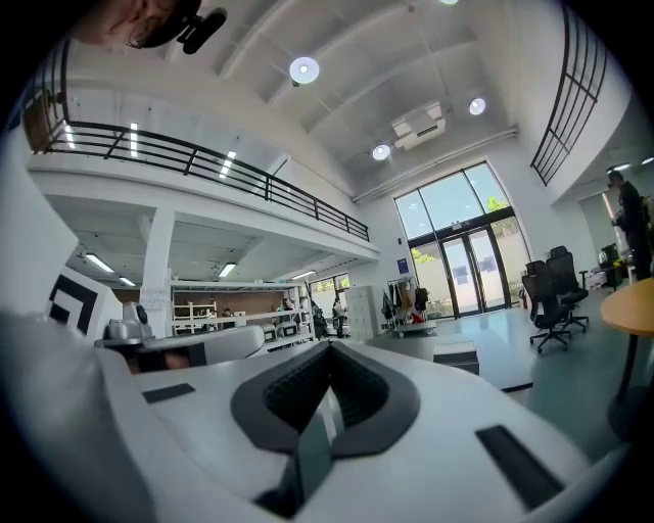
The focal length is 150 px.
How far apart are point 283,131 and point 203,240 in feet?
11.943

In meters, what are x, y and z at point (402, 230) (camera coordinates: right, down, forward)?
(2.426, -1.129, 4.843)

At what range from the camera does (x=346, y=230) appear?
4571 mm

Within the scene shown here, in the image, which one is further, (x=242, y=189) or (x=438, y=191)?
(x=438, y=191)

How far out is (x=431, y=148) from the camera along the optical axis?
3.896m

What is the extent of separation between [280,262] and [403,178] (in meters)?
4.938

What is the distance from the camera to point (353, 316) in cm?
526.1

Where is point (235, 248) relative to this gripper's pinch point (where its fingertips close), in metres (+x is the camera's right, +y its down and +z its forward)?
(-2.141, -0.394, 3.045)

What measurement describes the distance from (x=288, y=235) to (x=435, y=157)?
16.785 ft

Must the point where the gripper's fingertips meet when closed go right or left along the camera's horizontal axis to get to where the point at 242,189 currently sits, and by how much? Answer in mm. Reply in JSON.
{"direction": "left", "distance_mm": 1559}

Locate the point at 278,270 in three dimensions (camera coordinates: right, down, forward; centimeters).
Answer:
(-187.2, 23.5, 538.0)

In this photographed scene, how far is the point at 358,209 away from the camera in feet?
19.175

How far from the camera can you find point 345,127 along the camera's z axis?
3.826m

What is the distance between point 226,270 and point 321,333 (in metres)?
3.099

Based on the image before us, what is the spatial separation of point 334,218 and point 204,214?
3387mm

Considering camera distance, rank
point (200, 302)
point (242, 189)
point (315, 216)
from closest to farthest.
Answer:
point (242, 189), point (315, 216), point (200, 302)

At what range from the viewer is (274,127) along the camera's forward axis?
3258 millimetres

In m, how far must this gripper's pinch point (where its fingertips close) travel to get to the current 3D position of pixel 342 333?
6.182

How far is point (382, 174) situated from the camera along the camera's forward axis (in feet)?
17.087

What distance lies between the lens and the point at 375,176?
17.724 feet

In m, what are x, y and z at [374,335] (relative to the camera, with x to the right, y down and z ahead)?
(1.477, 2.402, 4.746)

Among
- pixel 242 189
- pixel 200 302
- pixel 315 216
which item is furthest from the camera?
pixel 200 302

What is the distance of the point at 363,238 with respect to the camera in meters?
5.334

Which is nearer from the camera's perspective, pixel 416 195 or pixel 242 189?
pixel 242 189

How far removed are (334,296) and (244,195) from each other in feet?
17.682

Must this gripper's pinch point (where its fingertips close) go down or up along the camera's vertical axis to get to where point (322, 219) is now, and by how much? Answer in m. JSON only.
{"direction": "up", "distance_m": 1.258}

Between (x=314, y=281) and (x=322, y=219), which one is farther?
(x=314, y=281)
